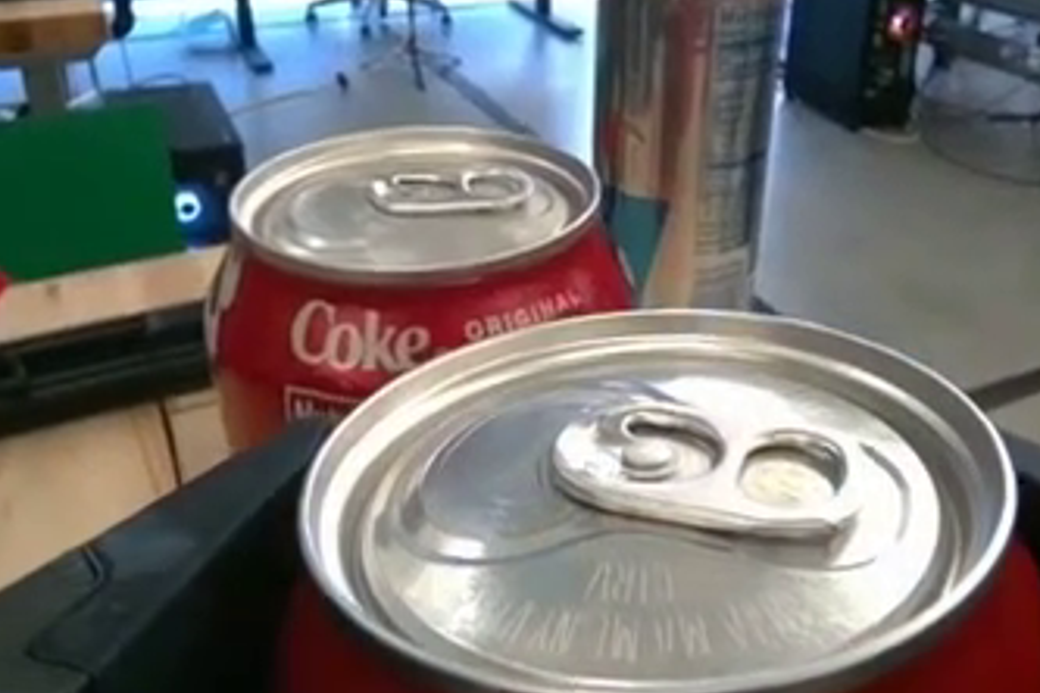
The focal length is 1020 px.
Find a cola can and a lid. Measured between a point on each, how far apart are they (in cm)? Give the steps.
Cola can: pixel (420, 245), depth: about 14.0 cm
Lid: pixel (660, 510), depth: about 7.8 cm
Gap in the image plane: about 3.6 cm
Depth gap = 14.0 - 7.8 = 6.2 cm
Total distance = sqrt(gap in the image plane^2 + depth gap^2) = sqrt(3.6^2 + 6.2^2) = 7.2 cm
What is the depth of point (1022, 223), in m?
2.833
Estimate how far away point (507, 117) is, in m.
3.494
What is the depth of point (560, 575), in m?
0.074
